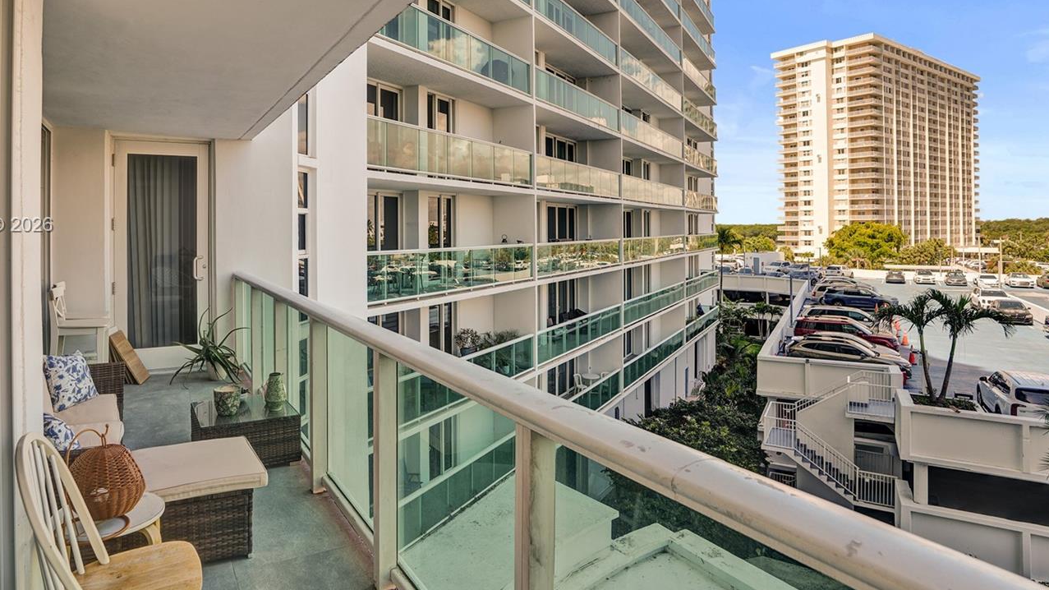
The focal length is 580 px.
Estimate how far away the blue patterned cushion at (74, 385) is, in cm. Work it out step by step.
Edges: (50, 355), (68, 408)
Physical size ≈ 38.0 cm
Size in pixels = √((68 − 50)² + (408 − 355)²) = 56 px
Depth = focal length × physical size / size in pixels = 580 × 38.0 / 56 = 393.6 cm
